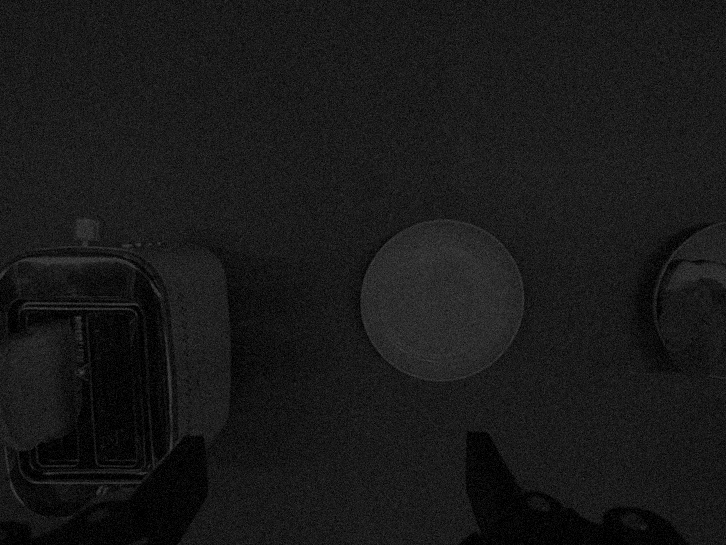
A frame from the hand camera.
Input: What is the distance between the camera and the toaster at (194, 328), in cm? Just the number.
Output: 43.3
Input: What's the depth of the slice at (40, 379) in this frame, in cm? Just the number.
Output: 36.9
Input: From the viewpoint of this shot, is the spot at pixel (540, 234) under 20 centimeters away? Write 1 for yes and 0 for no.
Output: 0
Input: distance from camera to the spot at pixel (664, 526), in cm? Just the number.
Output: 9.4
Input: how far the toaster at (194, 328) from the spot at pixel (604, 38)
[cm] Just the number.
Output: 57.7
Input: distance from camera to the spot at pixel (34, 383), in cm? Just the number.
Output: 36.3
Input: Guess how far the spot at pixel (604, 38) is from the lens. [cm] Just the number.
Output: 52.6
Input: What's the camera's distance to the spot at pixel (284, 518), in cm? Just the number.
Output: 58.8
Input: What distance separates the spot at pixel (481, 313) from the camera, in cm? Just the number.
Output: 55.0
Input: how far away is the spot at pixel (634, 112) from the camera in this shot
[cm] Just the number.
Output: 53.6
